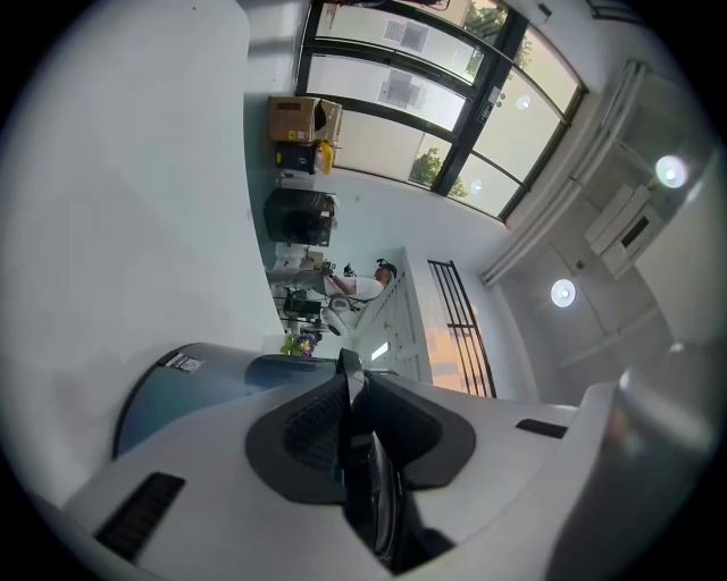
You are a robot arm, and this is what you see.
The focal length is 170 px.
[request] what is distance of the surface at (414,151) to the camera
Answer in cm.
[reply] Around 215.6 cm.
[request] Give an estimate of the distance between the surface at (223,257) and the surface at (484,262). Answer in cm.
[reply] They're about 475.8 cm apart.
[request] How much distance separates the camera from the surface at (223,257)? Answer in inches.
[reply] It's roughly 9.1 in from the lens.
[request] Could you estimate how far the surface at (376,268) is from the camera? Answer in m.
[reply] It's 3.847 m away.
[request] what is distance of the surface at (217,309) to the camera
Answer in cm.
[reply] It's about 22.6 cm away.
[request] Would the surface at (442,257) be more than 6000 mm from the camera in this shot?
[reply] No
